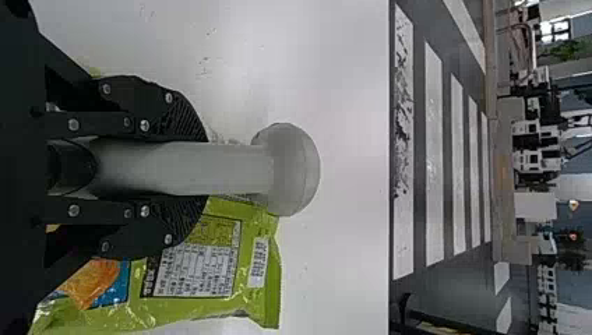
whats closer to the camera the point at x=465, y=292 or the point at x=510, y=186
the point at x=465, y=292
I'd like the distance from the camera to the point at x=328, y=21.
~44 cm
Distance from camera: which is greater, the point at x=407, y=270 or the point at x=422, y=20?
the point at x=422, y=20
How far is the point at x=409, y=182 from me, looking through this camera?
~261 cm
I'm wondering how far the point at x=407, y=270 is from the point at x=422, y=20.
~243 cm
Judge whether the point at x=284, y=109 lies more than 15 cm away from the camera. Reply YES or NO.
YES
